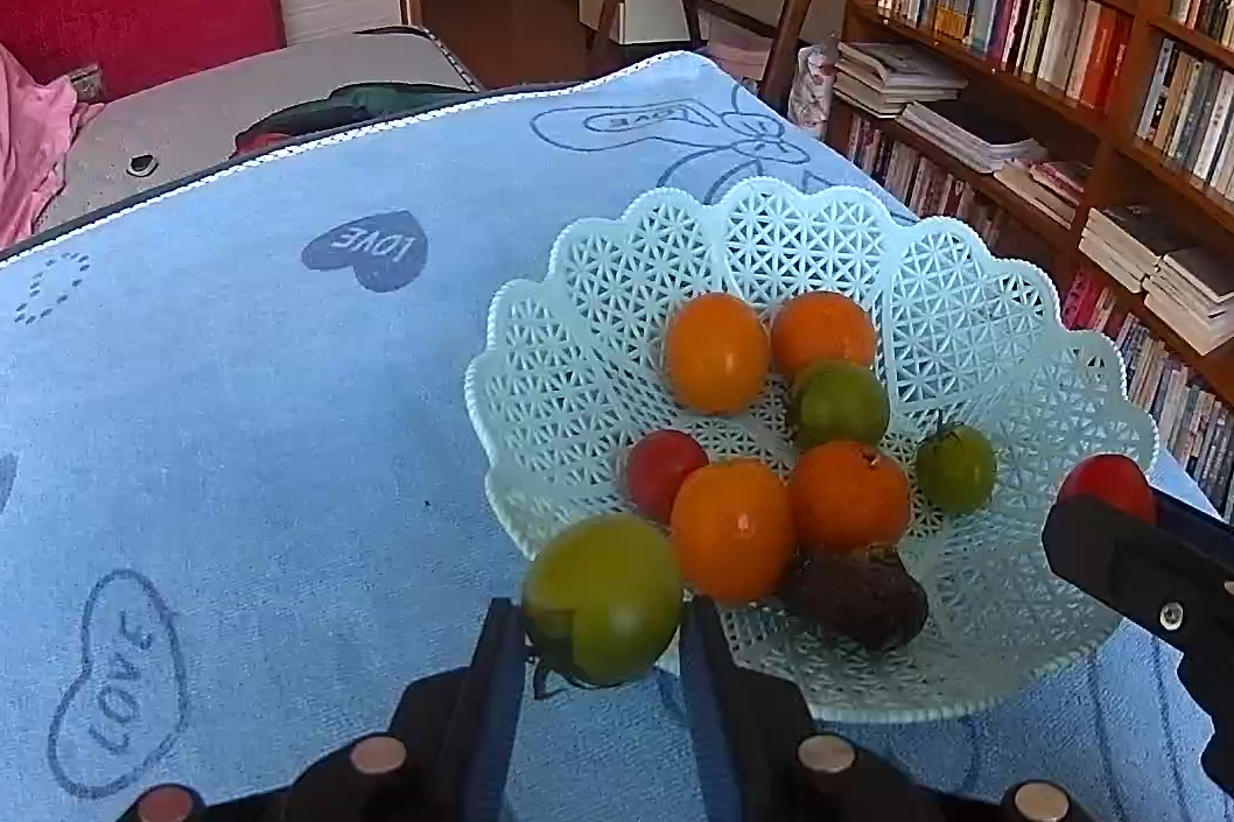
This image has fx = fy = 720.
### Find the distance between the light blue cloth and the camera. Use cm. Number only.
22.7

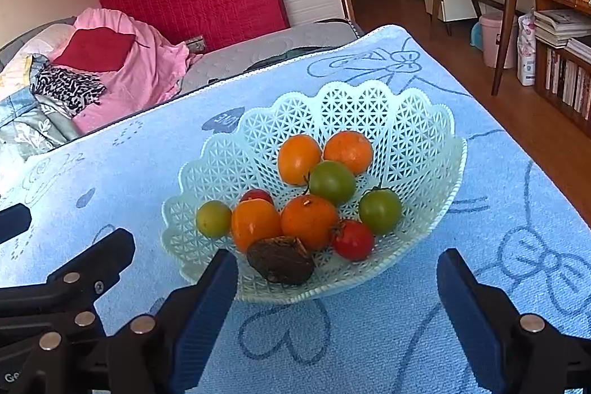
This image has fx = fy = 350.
### Find the distance between the pale lattice basket and the camera. Use cm. Number only.
25.9

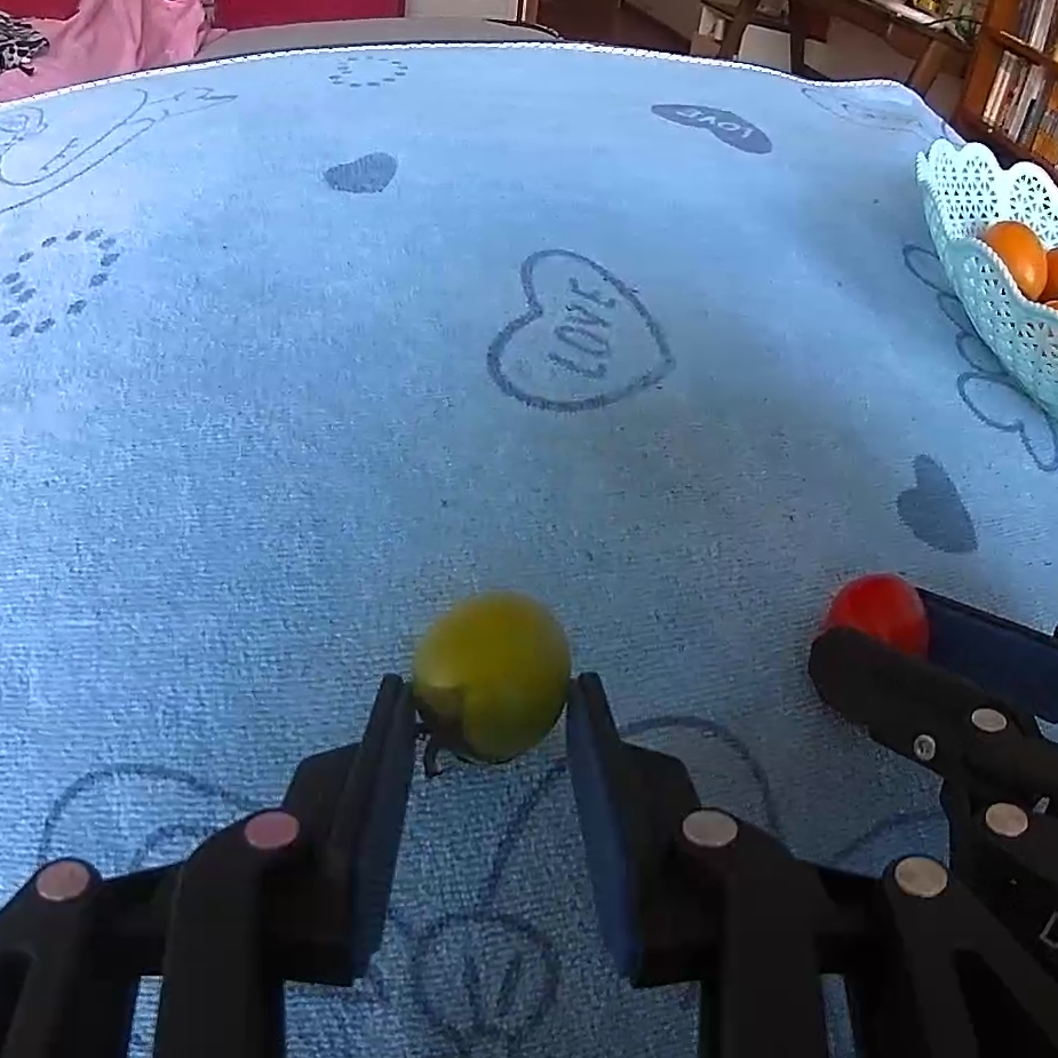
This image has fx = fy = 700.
### Find the distance between the green fruit at (494, 661) and the camera. Use cm. Number only.
11.4

